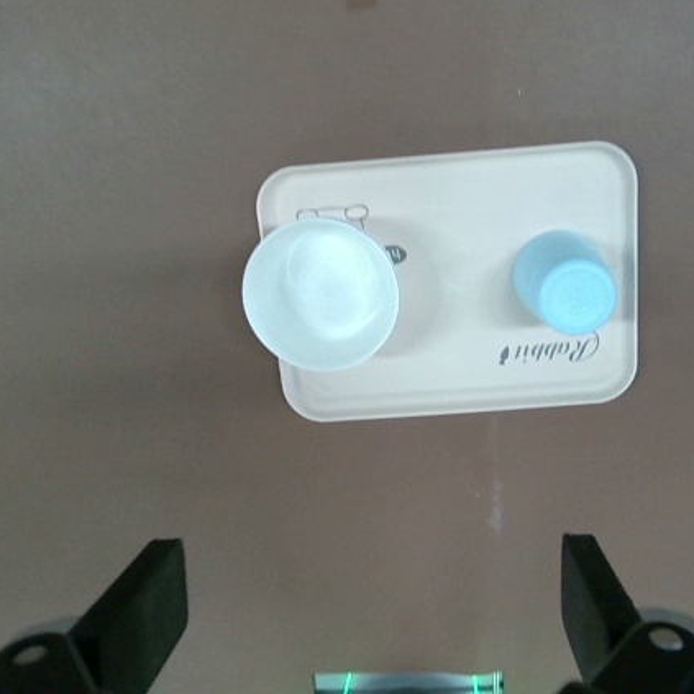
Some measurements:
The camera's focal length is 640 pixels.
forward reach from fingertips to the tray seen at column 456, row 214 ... 36.6cm
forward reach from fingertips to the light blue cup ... 28.4cm
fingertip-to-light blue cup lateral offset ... 11.2cm to the right
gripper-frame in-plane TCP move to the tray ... 4.2cm to the right, 10.7cm up
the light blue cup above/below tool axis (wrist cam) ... 5.7cm up
